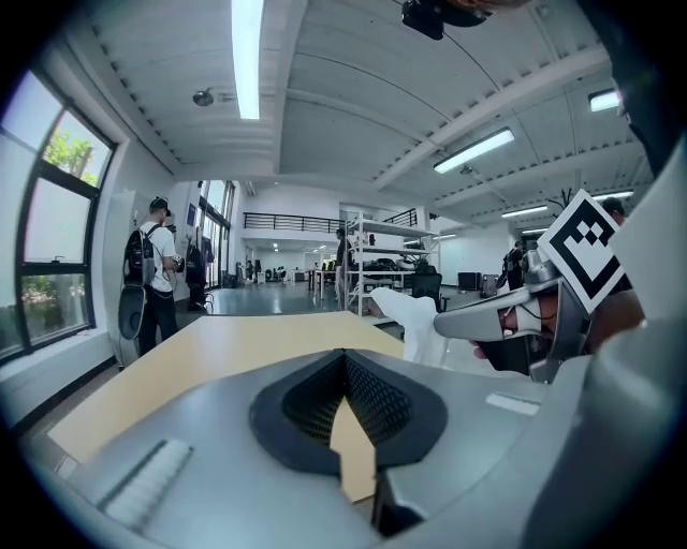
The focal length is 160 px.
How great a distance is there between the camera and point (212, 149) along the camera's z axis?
5.246ft

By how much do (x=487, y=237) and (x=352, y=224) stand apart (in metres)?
5.009

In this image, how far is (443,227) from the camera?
5.065 m

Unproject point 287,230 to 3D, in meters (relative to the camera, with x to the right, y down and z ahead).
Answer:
(-1.662, -1.253, 4.494)

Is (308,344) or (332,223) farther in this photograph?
(332,223)

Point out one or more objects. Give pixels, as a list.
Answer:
- tissue [413,321]

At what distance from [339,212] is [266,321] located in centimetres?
474.4

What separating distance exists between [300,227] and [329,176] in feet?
7.438

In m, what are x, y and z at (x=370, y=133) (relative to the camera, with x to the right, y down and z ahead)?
(0.341, -1.793, 1.688)

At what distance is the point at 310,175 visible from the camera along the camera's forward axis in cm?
251.0

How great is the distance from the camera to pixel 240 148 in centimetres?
174.7

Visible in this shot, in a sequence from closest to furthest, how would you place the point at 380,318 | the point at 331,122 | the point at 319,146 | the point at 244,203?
1. the point at 331,122
2. the point at 319,146
3. the point at 380,318
4. the point at 244,203

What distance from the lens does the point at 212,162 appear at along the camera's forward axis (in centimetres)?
185.0

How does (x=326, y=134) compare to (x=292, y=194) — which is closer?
(x=326, y=134)

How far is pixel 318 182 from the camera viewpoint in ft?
8.542

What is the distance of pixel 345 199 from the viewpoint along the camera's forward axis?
496.3cm

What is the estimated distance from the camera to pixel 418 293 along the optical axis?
2.296m

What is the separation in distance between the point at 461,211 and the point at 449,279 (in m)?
2.526
